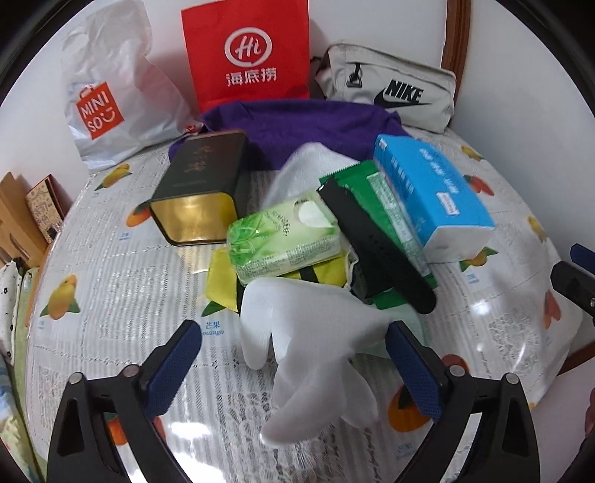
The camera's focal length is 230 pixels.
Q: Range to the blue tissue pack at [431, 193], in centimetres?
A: about 17.2 cm
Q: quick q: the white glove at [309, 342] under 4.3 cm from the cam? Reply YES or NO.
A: NO
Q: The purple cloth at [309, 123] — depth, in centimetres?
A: about 36.3 cm
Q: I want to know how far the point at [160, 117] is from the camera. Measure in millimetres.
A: about 298 mm
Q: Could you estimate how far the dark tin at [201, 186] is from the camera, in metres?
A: about 0.165 m
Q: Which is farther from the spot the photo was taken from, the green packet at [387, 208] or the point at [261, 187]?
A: the point at [261, 187]
